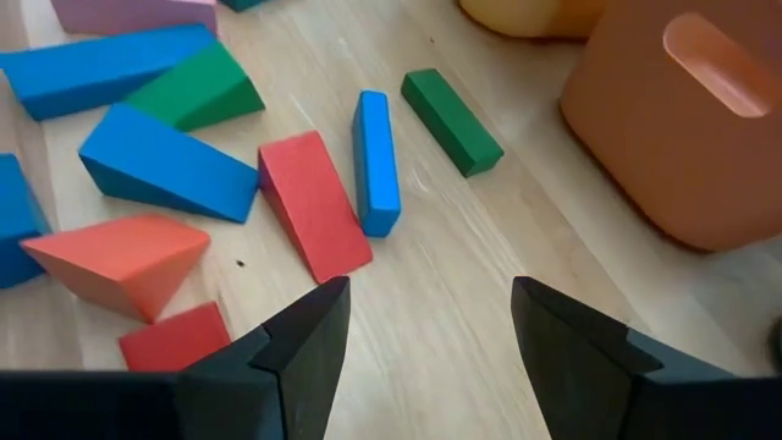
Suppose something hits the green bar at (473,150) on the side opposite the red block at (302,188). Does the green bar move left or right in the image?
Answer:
Left.
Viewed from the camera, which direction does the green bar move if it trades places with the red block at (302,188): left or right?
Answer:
Left.
